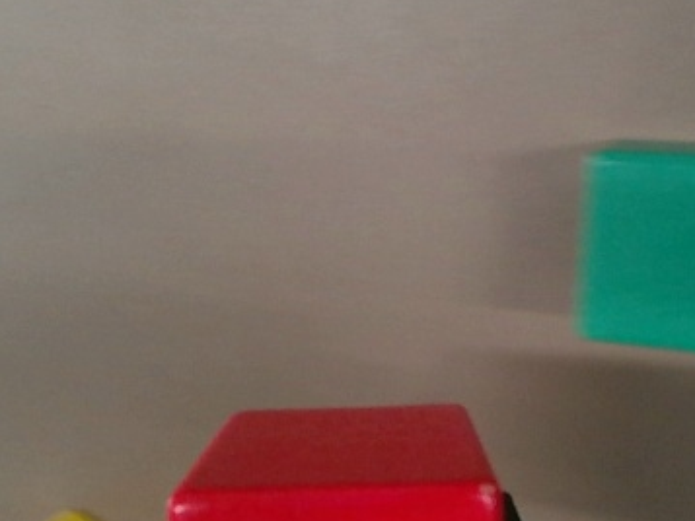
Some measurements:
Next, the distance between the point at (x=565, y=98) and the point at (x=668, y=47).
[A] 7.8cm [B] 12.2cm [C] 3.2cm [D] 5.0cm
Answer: [C]
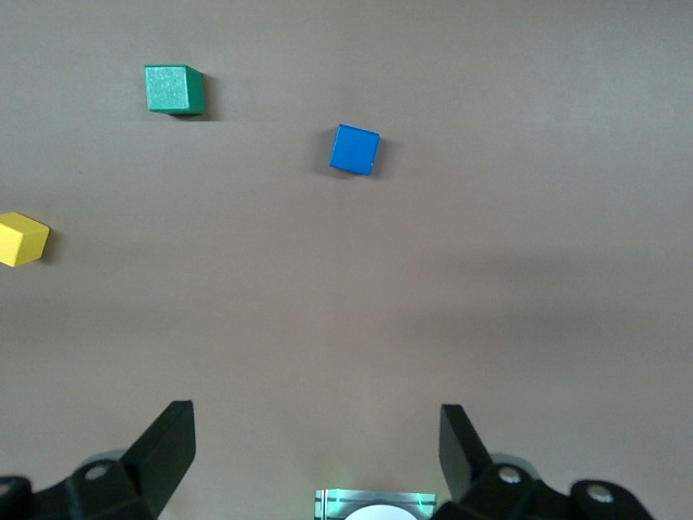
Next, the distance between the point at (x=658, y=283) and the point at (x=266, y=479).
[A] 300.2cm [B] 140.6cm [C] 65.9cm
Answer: [C]
